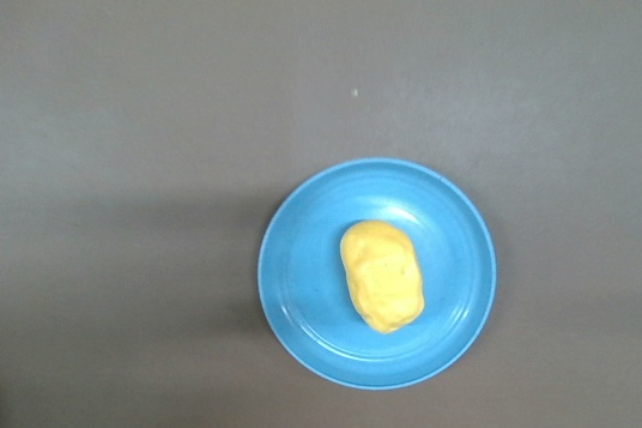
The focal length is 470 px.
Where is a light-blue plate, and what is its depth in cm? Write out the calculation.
Pixel: (313, 317)
Opposite edges: (258, 273), (495, 273)
Size in pixels = 495 − 258 = 237 px
Actual size ≈ 19.3 cm
Distance = focal length × actual size ÷ size in pixels = 470 × 19.3 ÷ 237 = 38.3 cm
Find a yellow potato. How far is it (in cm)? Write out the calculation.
Pixel: (385, 281)
Opposite edges: (368, 221), (397, 328)
Size in pixels = √((397 − 368)² + (328 − 221)²) = 111 px
Actual size ≈ 8.7 cm
Distance = focal length × actual size ÷ size in pixels = 470 × 8.7 ÷ 111 = 36.8 cm
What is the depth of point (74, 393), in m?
0.440
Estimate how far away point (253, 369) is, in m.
0.426
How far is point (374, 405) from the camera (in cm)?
42.7
